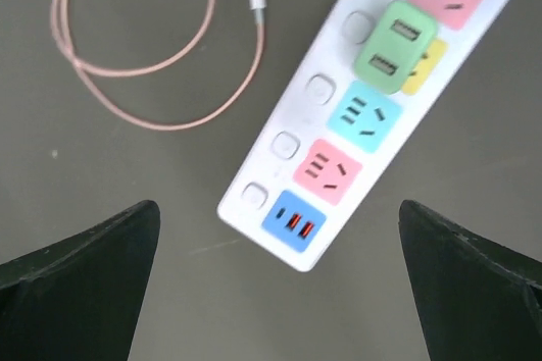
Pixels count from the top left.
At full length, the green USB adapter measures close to 39 mm.
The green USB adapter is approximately 25 mm in width.
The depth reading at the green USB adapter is 184 mm.
